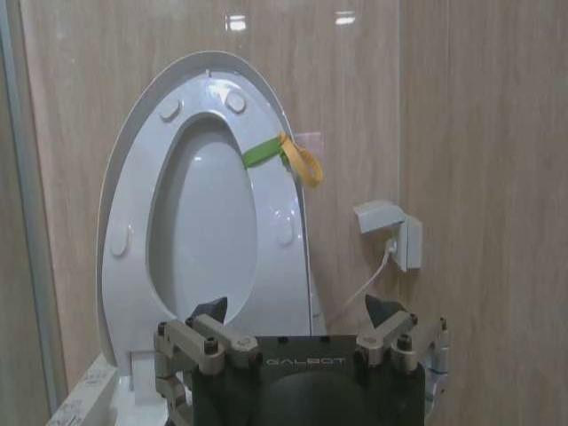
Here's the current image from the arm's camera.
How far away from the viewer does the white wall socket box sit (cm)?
Approximately 72.2 centimetres.
